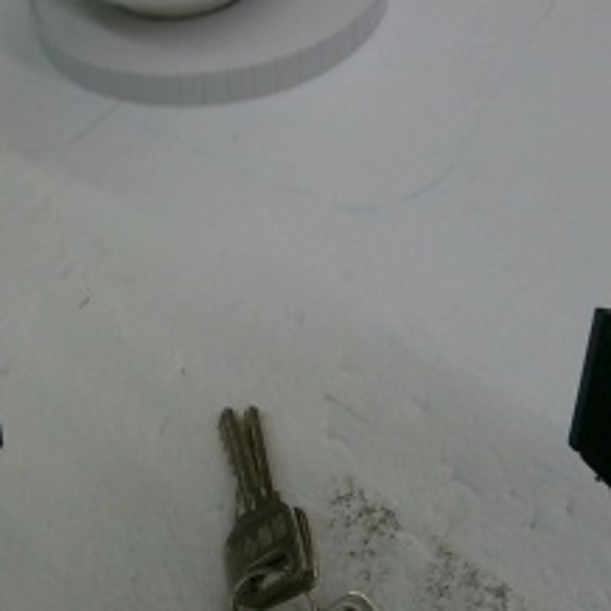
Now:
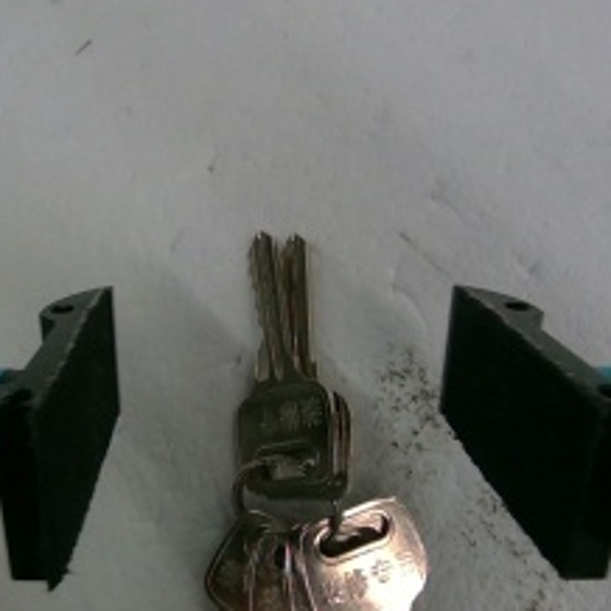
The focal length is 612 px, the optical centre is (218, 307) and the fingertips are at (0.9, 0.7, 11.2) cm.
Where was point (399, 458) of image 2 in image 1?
[358, 564]
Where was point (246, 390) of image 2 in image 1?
[229, 527]
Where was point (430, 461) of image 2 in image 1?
[383, 562]
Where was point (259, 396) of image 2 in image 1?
[240, 527]
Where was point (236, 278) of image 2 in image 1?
[211, 446]
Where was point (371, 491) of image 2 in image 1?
[341, 594]
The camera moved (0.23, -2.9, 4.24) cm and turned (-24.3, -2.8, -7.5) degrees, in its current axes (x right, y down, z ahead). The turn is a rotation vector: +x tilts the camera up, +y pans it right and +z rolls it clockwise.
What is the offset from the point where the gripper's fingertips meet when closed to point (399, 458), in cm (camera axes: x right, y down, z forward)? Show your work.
Match in image 1: (358, 564)
Lens distortion: small
With the camera's turn undone = (358, 564) rotated by (24.3, 2.8, 7.5) degrees = (361, 309)
Shift in y = 309 - 458 = -149 px
Pixels from centre = 309 - 307 = 2 px
Depth = (focal length * move down - pixels from centre * move ahead) / shift = (612 * (-2.9) - 2 * 4.24) / (-149) = (-1774.8 - 8.48) / (-149) = -1783.28 / (-149) = 12.0 cm
Right of the camera = (x - centre x) * depth / focal length = (399 - 218) * 12.0 / 612 = 3.5 cm
Down from the camera = (y - centre y) * depth / focal length = (458 - 307) * 12.0 / 612 = 3.0 cm
From the fingertips = (right, down, depth) - fingertips = (3.5, 3.0, 12.0) - (0.9, 0.7, 11.2) = (2.6, 2.3, 0.8) cm
Would closing now pinch that exact spot? no
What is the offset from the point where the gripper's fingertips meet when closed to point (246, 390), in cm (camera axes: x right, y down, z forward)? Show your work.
Match in image 1: (229, 527)
Lens distortion: small
With the camera's turn undone = (229, 527) rotated by (24.3, 2.8, 7.5) degrees = (247, 261)
Shift in y = 261 - 390 = -129 px
Pixels from centre = 261 - 307 = -46 px
Depth = (focal length * move down - pixels from centre * move ahead) / shift = (612 * (-2.9) - (-46) * 4.24) / (-129) = (-1774.8 - (-195.04)) / (-129) = -1579.76 / (-129) = 12.2 cm
Right of the camera = (x - centre x) * depth / focal length = (246 - 218) * 12.2 / 612 = 0.6 cm
Down from the camera = (y - centre y) * depth / focal length = (390 - 307) * 12.2 / 612 = 1.7 cm
From the fingertips = (right, down, depth) - fingertips = (0.6, 1.7, 12.2) - (0.9, 0.7, 11.2) = (-0.3, 1.0, 1.0) cm
Would closing now pinch that exact spot? maybe
